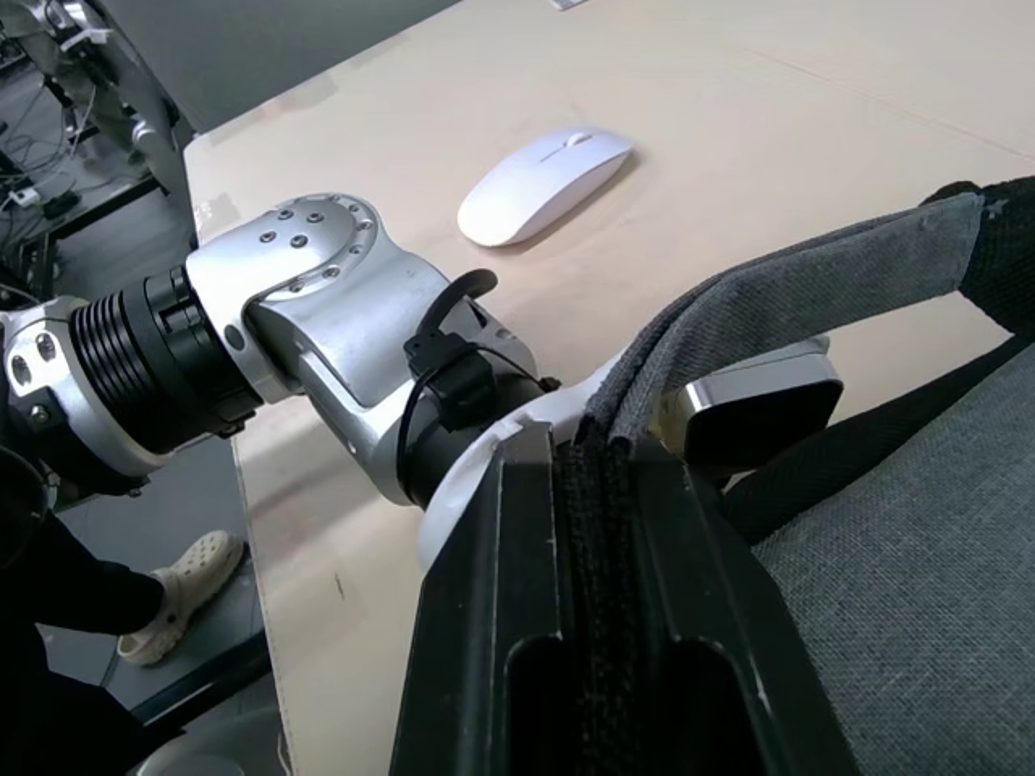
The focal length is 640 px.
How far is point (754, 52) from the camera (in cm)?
40.6
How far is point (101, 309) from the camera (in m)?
0.210
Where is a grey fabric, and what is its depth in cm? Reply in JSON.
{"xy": [864, 270], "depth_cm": 10.6}
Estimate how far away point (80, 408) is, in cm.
20.0
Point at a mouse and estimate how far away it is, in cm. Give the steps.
Pixel: (544, 178)
Edge pixels: (467, 237), (608, 131)
Size in pixels = sqrt((608 - 467)^2 + (237 - 131)^2) = 176 px
Actual size: about 10.4 cm
Depth = focal length * actual size / size in pixels = 640 * 10.4 / 176 = 37.8 cm
